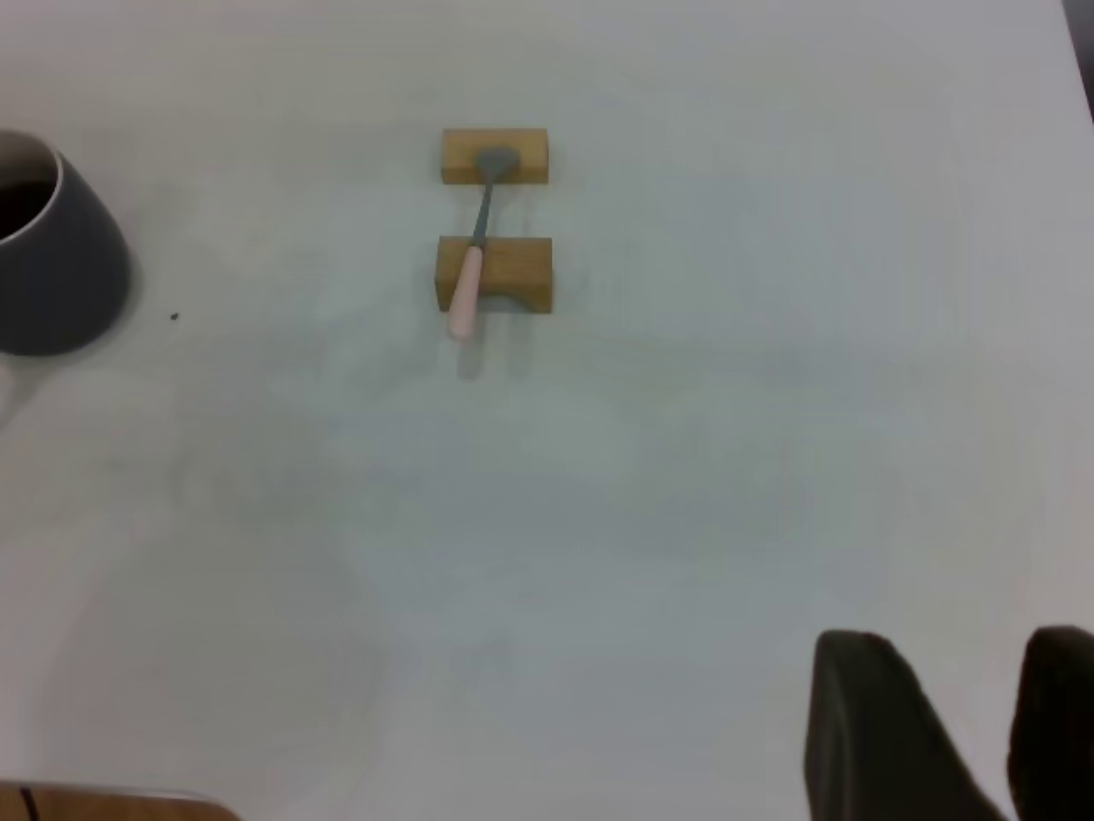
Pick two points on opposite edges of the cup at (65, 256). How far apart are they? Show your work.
True span ≈ 10.2 cm
Opposite edges: (65, 158), (65, 353)
Apparent span = 353 - 158 = 195 px
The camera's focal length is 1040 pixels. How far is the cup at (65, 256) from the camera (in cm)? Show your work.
Distance = focal length · true span / apparent span = 1040 · 10.2 / 195 = 54.4 cm
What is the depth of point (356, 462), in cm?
51.8
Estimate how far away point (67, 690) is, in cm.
46.3
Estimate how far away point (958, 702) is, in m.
0.463
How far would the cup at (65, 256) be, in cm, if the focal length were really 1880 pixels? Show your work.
Distance = focal length · true span / apparent span = 1880 · 10.2 / 195 = 98.3 cm
